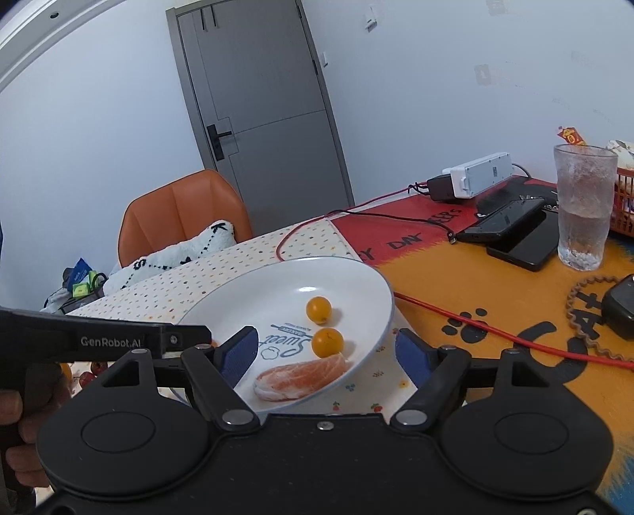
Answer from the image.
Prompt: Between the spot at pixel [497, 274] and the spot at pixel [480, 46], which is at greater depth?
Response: the spot at pixel [480, 46]

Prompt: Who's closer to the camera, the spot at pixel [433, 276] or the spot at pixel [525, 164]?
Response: the spot at pixel [433, 276]

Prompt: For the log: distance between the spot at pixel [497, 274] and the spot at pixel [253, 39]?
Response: 195.4 cm

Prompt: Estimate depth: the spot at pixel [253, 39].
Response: 144.6 cm

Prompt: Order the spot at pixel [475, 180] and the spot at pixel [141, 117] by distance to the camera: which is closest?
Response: the spot at pixel [475, 180]

